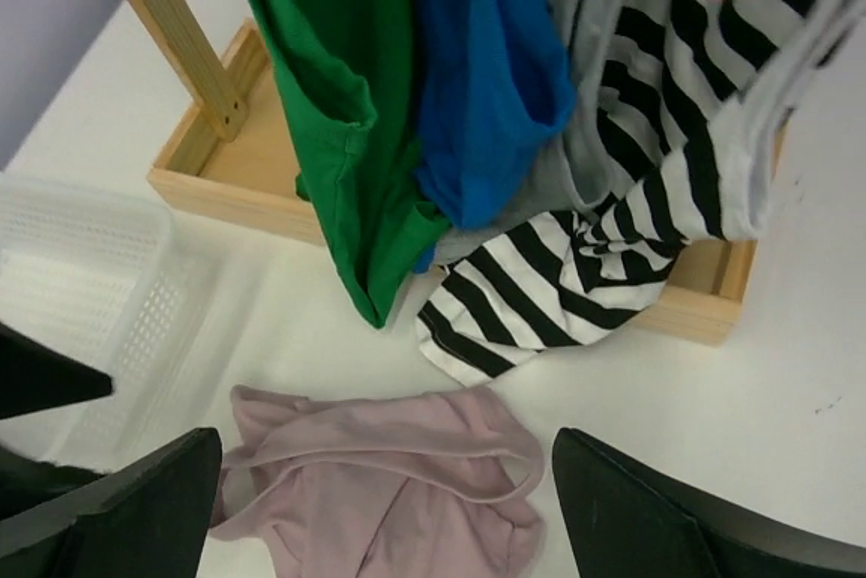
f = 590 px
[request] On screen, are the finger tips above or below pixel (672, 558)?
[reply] above
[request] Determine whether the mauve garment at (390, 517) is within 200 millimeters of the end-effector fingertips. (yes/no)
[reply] no
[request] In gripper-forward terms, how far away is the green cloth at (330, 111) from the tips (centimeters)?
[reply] 25.7
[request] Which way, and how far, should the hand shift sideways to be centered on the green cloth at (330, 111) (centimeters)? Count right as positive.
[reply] -3.3
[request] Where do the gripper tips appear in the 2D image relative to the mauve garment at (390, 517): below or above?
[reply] above
